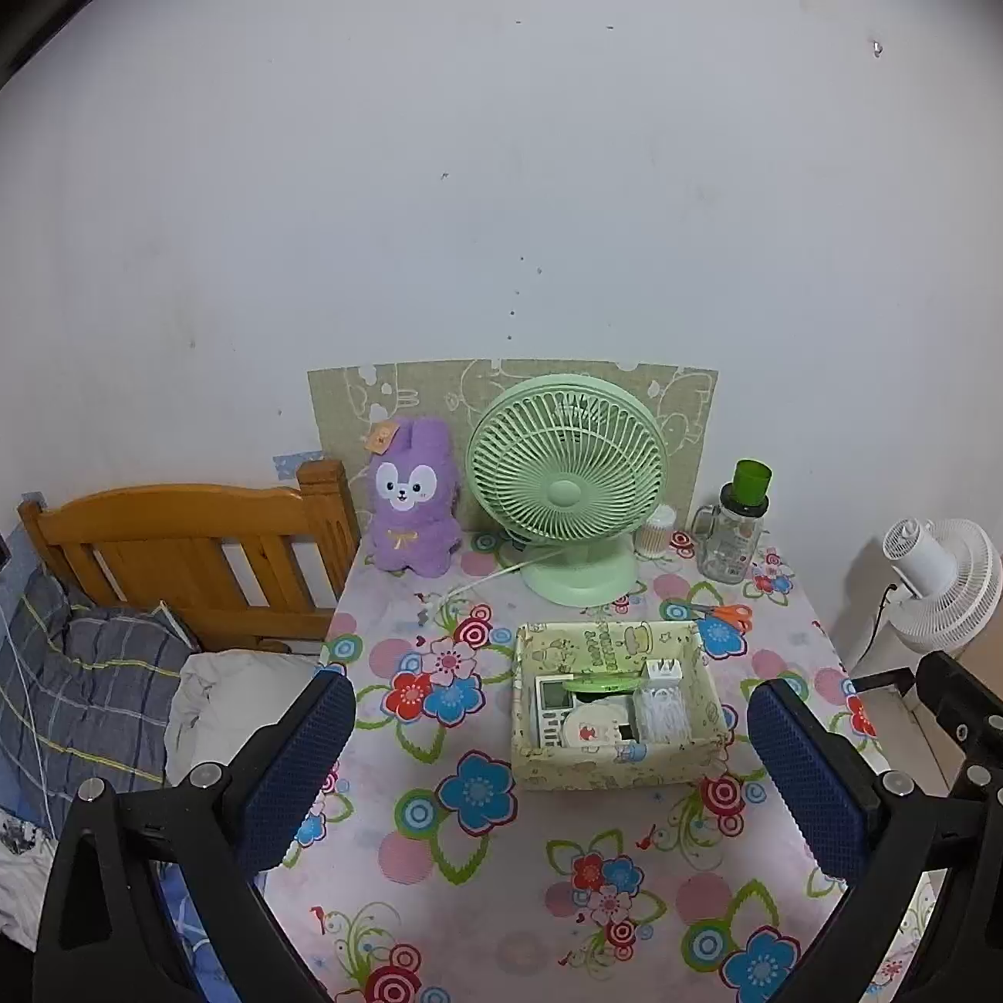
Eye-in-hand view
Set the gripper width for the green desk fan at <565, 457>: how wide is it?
The true width of the green desk fan at <565, 457> is 215 mm.
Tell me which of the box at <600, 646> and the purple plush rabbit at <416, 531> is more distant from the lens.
Of the box at <600, 646> and the purple plush rabbit at <416, 531>, the more distant from the viewpoint is the purple plush rabbit.
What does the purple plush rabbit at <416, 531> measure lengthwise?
Lengthwise, the purple plush rabbit at <416, 531> comes in at around 218 mm.
